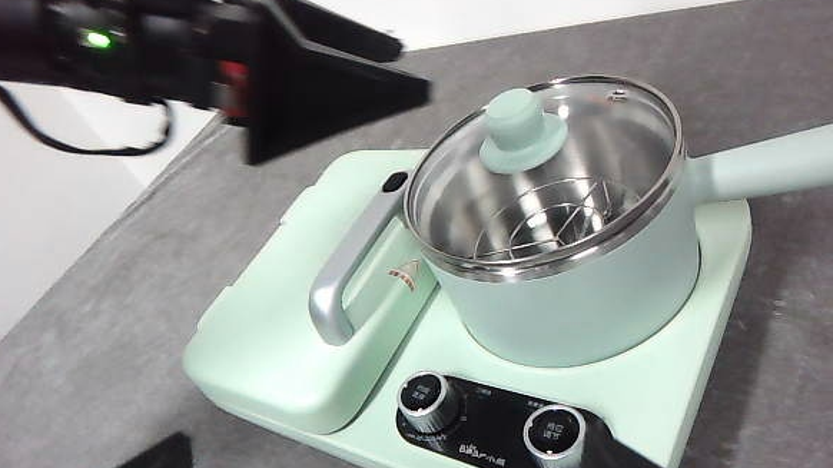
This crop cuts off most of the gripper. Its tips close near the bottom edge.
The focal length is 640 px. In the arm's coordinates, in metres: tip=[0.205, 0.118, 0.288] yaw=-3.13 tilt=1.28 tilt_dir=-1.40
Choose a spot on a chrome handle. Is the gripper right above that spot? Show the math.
Chrome handle: at (325, 298)
Spot straight below the gripper: below the image
Gap right in the image ≈ -0.110 m
Gap up in the image ≈ 0.237 m
Image right, in the arm's axes = (cos(yaw), sin(yaw)) = (cos(-3.13), sin(-3.13)) = (-1.000, -0.012)
Image up, in the arm's axes = (-sin(yaw), cos(yaw)) = (0.012, -1.000)
Move = gap right * image right + gap up * image up = -0.110 * (-1.000, -0.012) + 0.237 * (0.012, -1.000) = (0.113, -0.236) m
Target = tip + move = (0.205, 0.118) + (0.113, -0.236) = (0.318, -0.118) m
Length of the move = sqrt(0.113^2 + (-0.236)^2) = 0.262 m
Lined up (within 0.02 m)? 0.262 >= 0.02, so no
